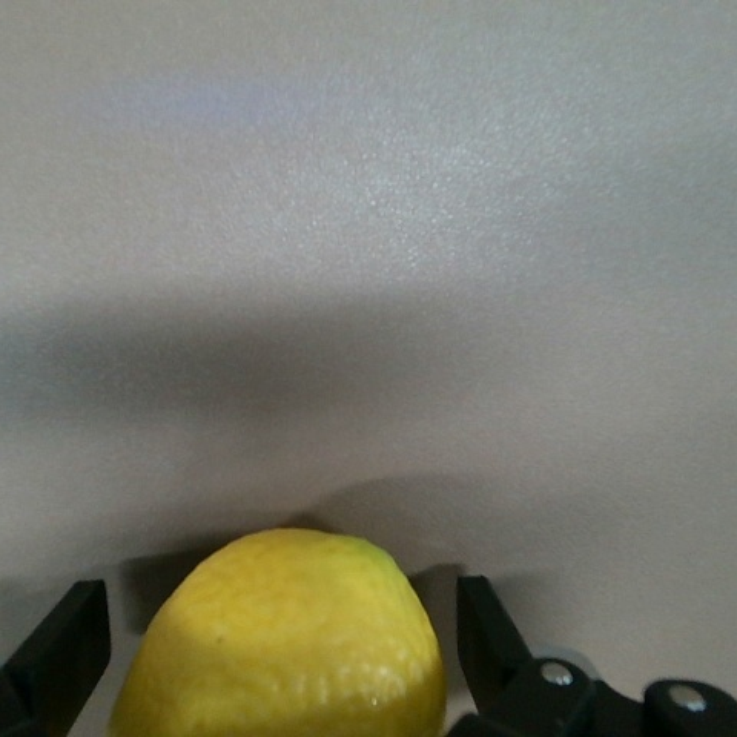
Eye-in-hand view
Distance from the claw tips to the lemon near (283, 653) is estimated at 2.3 inches.
